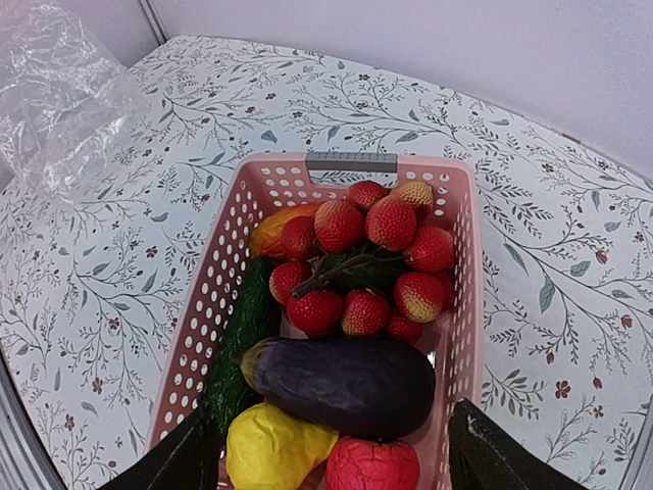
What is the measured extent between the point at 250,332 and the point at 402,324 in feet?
0.39

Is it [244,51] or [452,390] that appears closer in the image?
[452,390]

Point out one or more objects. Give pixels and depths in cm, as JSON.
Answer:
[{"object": "eggplant", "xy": [337, 383], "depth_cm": 21.0}, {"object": "yellow pepper", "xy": [270, 449], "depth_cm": 19.4}, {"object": "cucumber", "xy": [240, 327], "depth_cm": 27.0}, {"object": "pink basket", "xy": [219, 296], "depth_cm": 28.1}, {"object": "red pepper", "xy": [372, 464], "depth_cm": 18.3}]

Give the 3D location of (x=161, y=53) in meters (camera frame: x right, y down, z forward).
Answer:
(-0.408, -0.463, 0.699)

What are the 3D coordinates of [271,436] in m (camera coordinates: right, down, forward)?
(-0.037, 0.126, 0.201)

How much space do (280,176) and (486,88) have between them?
33.9 centimetres

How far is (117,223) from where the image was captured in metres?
0.41

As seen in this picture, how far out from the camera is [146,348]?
0.31 metres

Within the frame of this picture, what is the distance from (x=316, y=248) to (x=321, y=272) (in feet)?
0.09

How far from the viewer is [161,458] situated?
0.06 metres

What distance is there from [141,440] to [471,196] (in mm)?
368

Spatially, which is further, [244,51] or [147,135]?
[244,51]

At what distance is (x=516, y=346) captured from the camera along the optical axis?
26.4cm

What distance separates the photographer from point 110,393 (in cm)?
29.1

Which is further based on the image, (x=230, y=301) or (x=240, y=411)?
(x=230, y=301)

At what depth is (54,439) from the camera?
0.871ft

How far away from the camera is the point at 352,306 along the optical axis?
9.52 inches

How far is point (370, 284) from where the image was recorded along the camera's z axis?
9.99 inches
